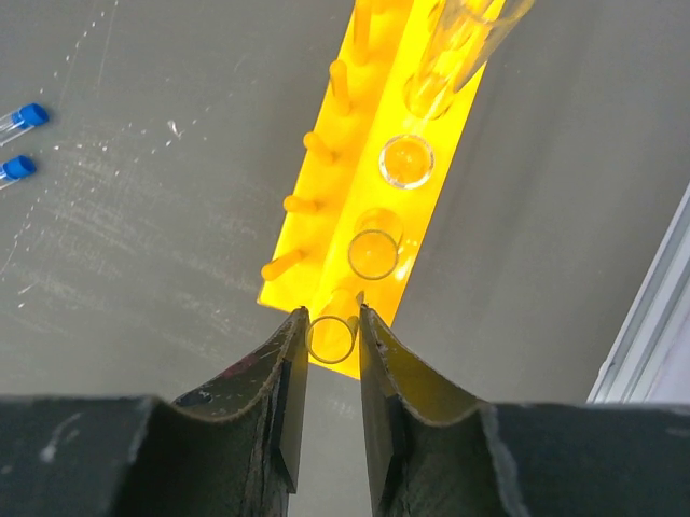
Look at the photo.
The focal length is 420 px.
Query: how far r the fingers from the yellow holed plastic rack located at 325,162
Result: Approx. 139 mm
